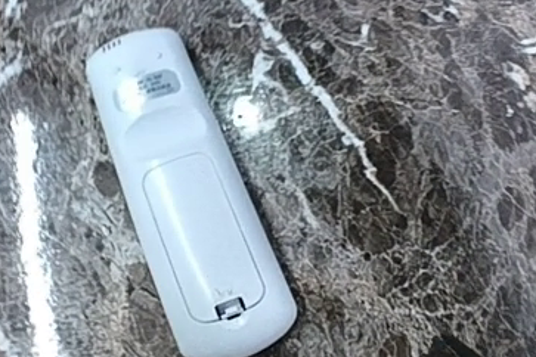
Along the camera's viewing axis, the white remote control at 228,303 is 0.163 m out.
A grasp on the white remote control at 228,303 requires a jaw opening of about 0.044 m.
